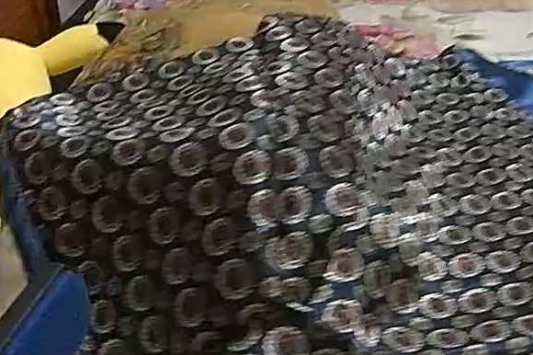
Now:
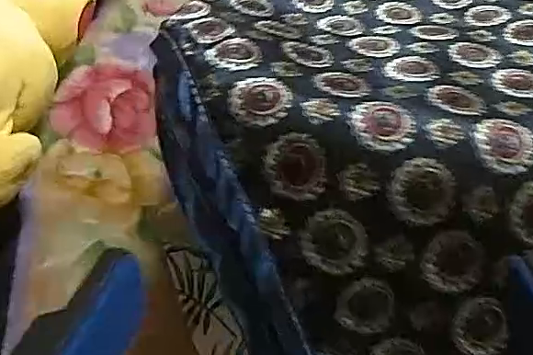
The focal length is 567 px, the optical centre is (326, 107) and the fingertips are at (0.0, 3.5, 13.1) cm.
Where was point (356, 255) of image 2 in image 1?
[60, 209]
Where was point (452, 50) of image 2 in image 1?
[150, 110]
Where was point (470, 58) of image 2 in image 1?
[154, 114]
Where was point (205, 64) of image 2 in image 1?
[11, 126]
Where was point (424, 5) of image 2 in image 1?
[161, 89]
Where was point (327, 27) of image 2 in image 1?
[97, 107]
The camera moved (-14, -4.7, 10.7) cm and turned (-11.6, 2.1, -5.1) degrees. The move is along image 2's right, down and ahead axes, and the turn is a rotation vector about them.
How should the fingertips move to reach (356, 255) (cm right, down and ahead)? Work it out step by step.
In image 1: (60, 209)
Lens distortion: too large to triangulate
Depth ≈ 12.4 cm
Right of the camera = (x - centre x) × depth / focal length = (356 - 326) × 12.4 / 567 = 0.7 cm
Down from the camera = (y - centre y) × depth / focal length = (255 - 107) × 12.4 / 567 = 3.2 cm
From the fingertips = (right, down, depth) - fingertips = (0.7, 3.2, 12.4) - (0.0, 3.5, 13.1) = (0.7, -0.3, -0.7) cm
Would closing now pinch that exact spot? yes
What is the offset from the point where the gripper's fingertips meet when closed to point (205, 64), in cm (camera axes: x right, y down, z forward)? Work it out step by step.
In image 1: (11, 126)
Lens distortion: too large to triangulate
Depth ≈ 13.9 cm
Right of the camera = (x - centre x) × depth / focal length = (205 - 326) × 13.9 / 567 = -3.0 cm
Down from the camera = (y - centre y) × depth / focal length = (64 - 107) × 13.9 / 567 = -1.1 cm
From the fingertips = (right, down, depth) - fingertips = (-3.0, -1.1, 13.9) - (0.0, 3.5, 13.1) = (-3.0, -4.6, 0.8) cm
Would closing now pinch that exact spot? no
